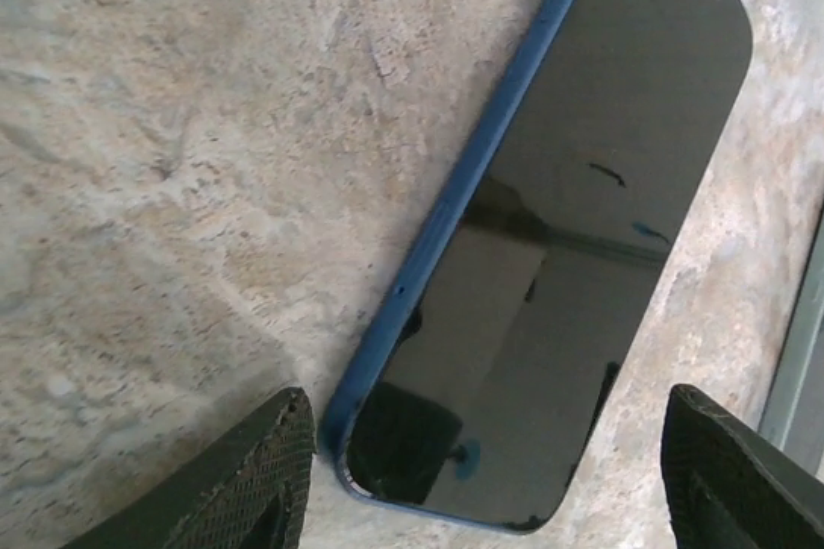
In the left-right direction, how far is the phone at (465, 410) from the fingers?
0.4 centimetres to the left

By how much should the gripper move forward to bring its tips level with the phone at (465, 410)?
1.3 centimetres

